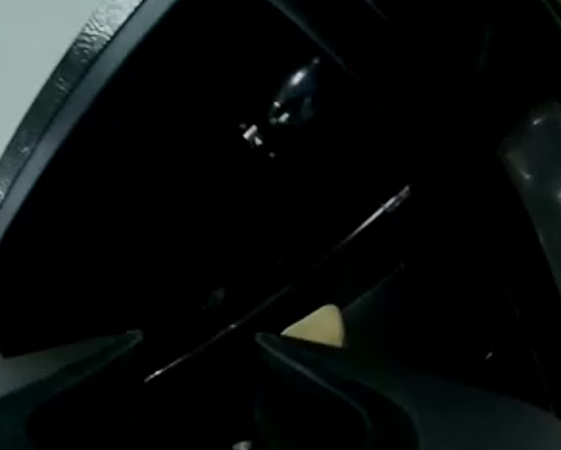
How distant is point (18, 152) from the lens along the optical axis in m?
0.112

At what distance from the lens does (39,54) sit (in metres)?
0.566

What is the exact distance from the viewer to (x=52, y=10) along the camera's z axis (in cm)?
56.6

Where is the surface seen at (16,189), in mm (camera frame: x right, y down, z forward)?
(-150, -17, 120)

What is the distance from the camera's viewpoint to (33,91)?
57.0 cm

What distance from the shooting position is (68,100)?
0.109 m

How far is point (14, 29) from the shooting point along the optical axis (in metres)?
0.525

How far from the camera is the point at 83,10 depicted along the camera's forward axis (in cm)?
60.3

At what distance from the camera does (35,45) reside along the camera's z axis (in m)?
0.558
